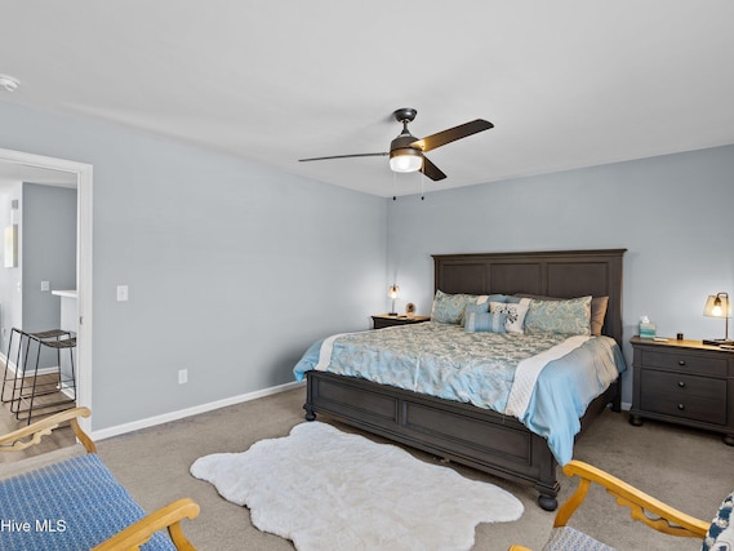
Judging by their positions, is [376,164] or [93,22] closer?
[93,22]

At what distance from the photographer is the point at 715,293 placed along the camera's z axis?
3.72 m

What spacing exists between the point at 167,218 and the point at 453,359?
2.76 meters

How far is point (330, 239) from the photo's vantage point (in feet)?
17.3

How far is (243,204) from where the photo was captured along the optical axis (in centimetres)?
423

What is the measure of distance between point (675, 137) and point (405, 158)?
8.25ft

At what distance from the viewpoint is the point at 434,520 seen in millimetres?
2173

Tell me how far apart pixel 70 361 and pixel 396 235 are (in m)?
4.42

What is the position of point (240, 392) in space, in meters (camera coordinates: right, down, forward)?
(-1.32, 1.22, 4.22)

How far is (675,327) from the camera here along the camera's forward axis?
3919mm

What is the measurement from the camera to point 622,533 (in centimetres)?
212

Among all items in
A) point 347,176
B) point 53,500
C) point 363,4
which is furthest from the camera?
point 347,176

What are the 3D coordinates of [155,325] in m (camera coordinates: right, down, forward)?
(-1.88, 0.45, 3.58)

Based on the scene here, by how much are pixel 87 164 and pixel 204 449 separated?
2.38 metres

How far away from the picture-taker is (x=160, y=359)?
3614 mm

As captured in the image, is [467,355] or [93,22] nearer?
[93,22]

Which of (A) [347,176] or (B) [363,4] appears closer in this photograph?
(B) [363,4]

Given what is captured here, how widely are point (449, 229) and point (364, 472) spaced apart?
11.8ft

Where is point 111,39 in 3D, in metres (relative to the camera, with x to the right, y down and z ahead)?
(-1.30, -1.20, 2.06)

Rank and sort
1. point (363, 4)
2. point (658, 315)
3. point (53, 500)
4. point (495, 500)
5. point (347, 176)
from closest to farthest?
point (53, 500) → point (363, 4) → point (495, 500) → point (658, 315) → point (347, 176)

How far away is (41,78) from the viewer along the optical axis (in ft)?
8.09

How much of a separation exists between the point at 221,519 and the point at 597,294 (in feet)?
13.0

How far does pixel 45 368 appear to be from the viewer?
522 centimetres
